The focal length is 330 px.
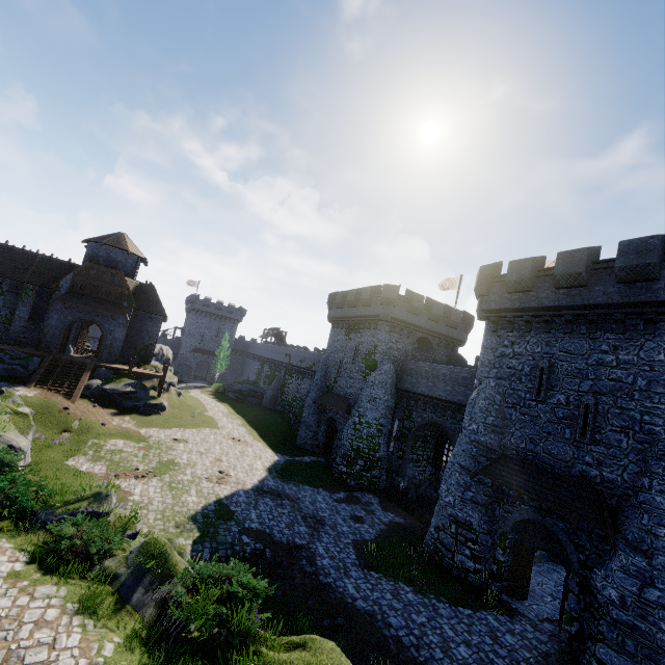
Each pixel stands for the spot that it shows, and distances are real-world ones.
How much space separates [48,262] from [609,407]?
46.1 m

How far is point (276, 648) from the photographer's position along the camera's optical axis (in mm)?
7391

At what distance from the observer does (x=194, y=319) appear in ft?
227

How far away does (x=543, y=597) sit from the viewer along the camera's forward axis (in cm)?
1678

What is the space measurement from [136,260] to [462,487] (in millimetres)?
38715

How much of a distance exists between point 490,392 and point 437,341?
1392 cm

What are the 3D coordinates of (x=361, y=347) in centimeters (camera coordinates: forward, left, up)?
(3153, -271, -143)

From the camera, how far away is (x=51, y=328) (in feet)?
100

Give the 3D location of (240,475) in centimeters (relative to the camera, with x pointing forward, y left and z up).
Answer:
(2267, 627, -974)

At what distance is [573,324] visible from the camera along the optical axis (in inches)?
633

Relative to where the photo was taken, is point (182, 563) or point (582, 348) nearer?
point (182, 563)

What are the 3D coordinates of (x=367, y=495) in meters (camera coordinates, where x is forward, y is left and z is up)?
(25.53, -2.67, -12.49)

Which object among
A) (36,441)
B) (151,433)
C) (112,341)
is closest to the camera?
(36,441)

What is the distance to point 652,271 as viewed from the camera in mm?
13344

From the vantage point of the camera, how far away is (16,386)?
24.6 metres

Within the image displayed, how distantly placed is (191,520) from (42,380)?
66.5ft

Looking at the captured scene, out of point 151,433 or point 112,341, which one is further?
point 112,341

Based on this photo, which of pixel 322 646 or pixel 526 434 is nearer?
pixel 322 646

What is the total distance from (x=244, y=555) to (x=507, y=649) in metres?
10.9

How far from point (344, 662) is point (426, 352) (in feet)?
91.0

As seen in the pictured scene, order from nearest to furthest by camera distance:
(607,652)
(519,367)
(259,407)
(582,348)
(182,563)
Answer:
1. (182,563)
2. (607,652)
3. (582,348)
4. (519,367)
5. (259,407)

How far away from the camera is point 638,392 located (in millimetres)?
13469

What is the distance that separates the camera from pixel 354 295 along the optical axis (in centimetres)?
3291
